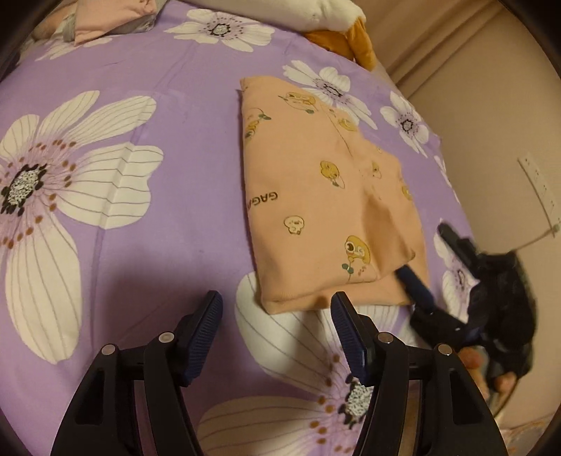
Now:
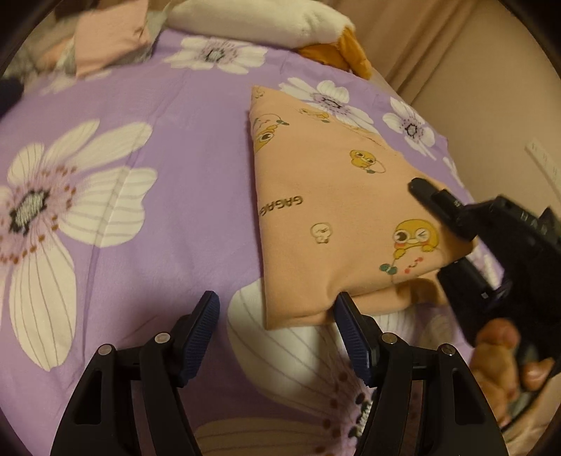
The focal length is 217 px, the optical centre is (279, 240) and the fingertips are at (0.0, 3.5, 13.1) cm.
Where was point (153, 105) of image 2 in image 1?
[156, 77]
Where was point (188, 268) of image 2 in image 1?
[193, 253]
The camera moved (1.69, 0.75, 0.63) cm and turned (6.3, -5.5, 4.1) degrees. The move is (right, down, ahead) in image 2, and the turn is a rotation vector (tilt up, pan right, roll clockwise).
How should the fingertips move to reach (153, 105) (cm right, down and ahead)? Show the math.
Same point in image 1: (156, 77)
Lens distortion: too large to triangulate
Depth by eye ~ 19.2 cm
Right of the camera ~ -15.3 cm
Down from the camera ~ -16.5 cm
From the fingertips = (right, down, depth) - fingertips = (-15.3, -16.5, 19.2) - (0.0, 3.5, 13.1) = (-15.3, -20.0, 6.1) cm
Between the fingers? no
